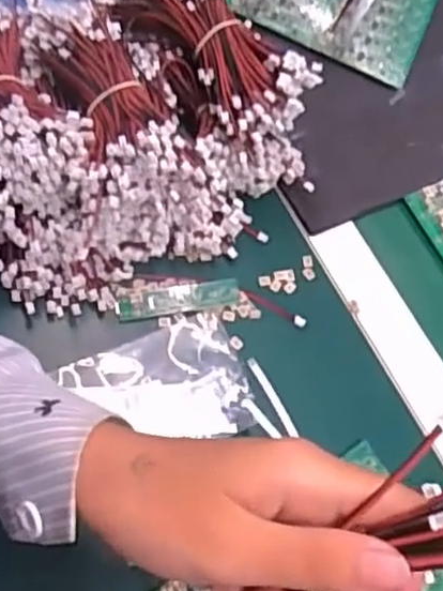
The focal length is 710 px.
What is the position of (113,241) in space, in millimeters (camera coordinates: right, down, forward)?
(-73, -37, 476)

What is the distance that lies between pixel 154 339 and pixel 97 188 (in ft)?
0.387

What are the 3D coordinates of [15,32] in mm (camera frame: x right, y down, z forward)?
(-142, -180, 463)

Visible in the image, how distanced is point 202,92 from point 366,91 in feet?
0.503

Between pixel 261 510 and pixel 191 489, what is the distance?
0.023 m

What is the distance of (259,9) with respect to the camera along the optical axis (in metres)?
0.607

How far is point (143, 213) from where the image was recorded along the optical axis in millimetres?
479

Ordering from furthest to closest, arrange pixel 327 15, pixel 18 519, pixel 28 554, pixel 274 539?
pixel 327 15 → pixel 28 554 → pixel 18 519 → pixel 274 539

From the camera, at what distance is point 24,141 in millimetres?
408

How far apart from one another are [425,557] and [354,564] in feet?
0.069

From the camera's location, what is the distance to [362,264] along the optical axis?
0.549 meters

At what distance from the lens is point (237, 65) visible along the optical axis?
1.598ft

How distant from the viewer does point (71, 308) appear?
482 millimetres

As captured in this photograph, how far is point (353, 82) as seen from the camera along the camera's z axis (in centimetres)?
60.2

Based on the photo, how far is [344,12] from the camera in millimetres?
613

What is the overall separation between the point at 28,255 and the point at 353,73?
33.0cm

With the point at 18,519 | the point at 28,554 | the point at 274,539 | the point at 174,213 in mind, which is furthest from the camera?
the point at 174,213

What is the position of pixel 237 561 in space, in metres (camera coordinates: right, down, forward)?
(0.004, 0.081, 0.235)

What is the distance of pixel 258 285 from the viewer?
517 mm

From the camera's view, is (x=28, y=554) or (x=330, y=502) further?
(x=28, y=554)

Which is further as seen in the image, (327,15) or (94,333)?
(327,15)

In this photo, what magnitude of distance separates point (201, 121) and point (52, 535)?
0.348 meters

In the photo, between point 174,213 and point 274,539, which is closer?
point 274,539
